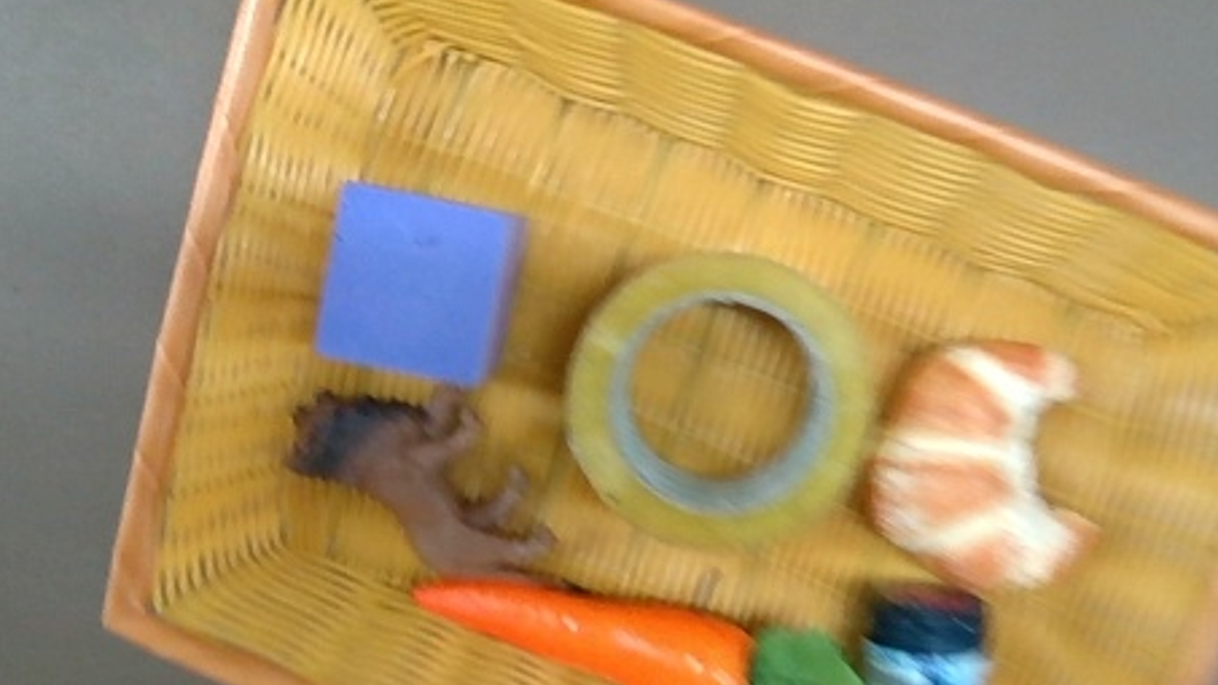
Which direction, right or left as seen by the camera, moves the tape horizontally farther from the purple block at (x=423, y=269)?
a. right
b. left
a. right
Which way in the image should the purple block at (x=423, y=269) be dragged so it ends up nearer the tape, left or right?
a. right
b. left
a. right
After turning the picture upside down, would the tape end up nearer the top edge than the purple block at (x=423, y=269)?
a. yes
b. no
a. yes
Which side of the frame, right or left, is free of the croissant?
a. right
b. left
b. left
